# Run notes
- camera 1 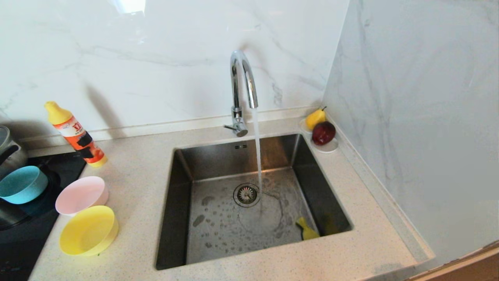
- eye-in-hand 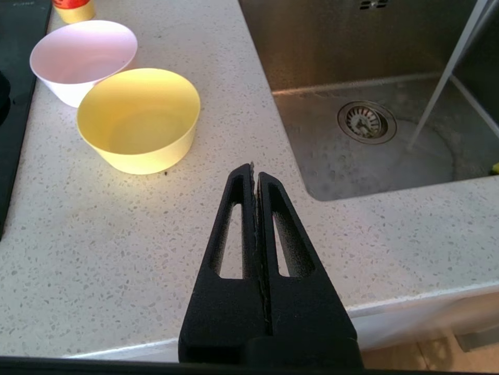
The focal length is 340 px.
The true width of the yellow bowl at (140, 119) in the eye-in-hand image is 11 cm.
